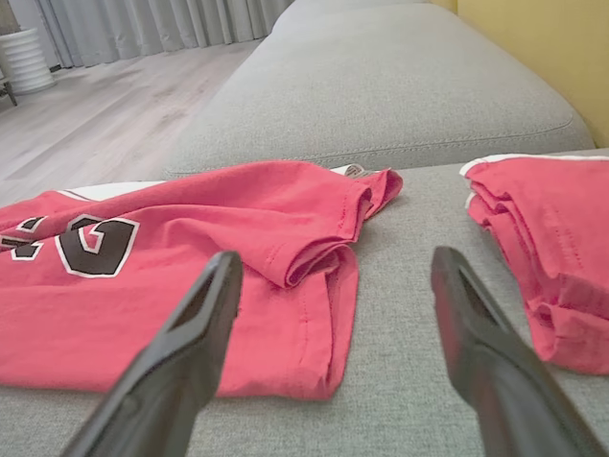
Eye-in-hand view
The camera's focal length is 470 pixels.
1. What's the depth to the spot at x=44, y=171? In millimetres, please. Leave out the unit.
1716
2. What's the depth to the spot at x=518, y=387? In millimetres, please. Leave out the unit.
71
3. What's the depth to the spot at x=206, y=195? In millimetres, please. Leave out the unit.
344
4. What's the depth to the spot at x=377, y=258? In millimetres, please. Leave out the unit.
273
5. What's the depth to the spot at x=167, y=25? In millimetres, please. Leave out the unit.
3554
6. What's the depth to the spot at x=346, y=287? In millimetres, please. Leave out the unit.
250
